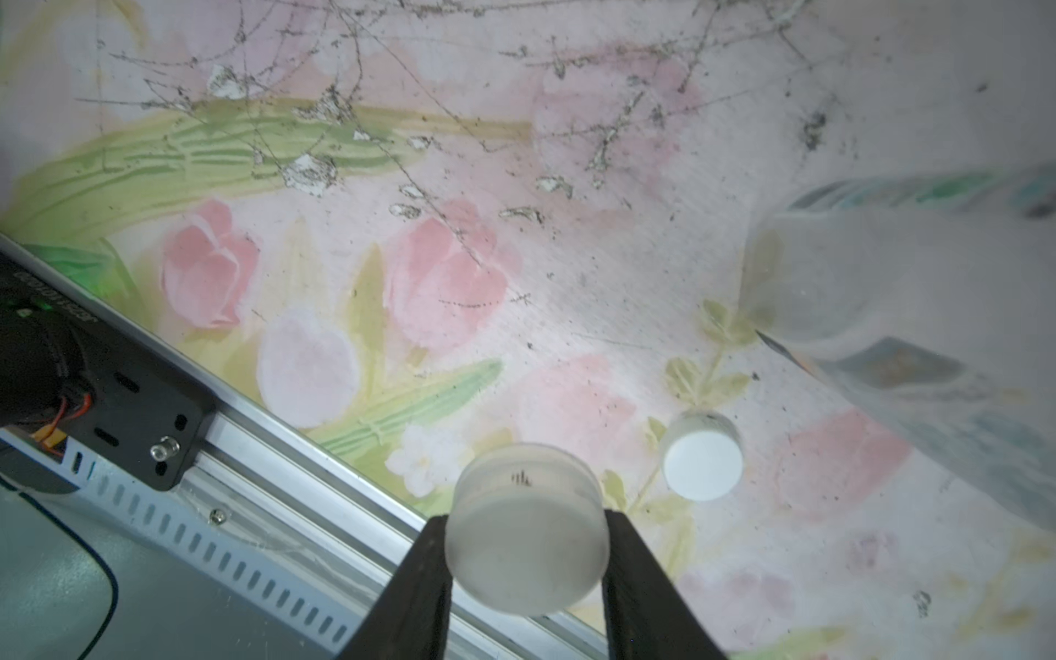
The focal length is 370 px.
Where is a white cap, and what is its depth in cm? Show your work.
Pixel: (702, 450)
Edges: (700, 413), (704, 500)
Apparent size = sqrt((704 - 700)^2 + (500 - 413)^2) = 87 px
True size: about 4.3 cm
Distance from the camera = focal length * true size / apparent size = 370 * 4.3 / 87 = 18.3 cm
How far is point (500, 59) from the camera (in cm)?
16.1
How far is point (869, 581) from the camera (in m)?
0.209
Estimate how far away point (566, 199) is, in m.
0.173
